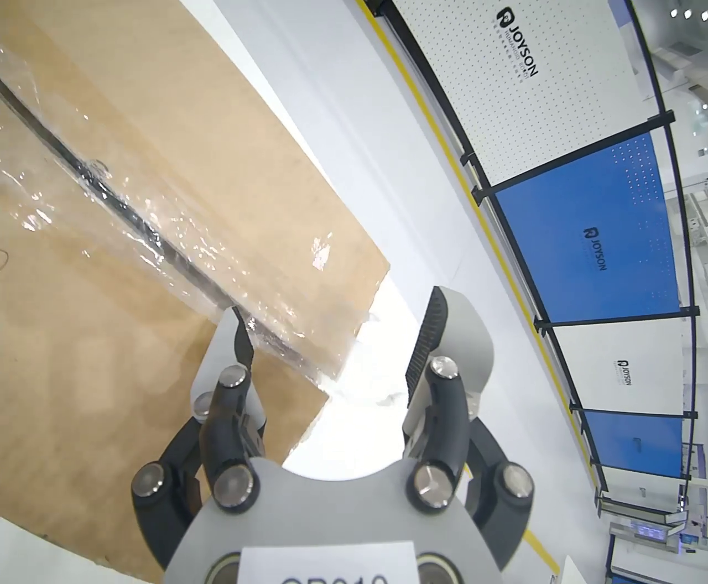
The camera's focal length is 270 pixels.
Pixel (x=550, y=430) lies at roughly 250 cm from the camera.
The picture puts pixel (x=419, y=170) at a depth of 171 cm.
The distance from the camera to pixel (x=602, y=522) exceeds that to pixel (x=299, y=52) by 224 cm.
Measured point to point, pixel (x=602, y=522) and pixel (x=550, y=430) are 287 cm apart.
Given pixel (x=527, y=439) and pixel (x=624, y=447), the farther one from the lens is pixel (x=624, y=447).
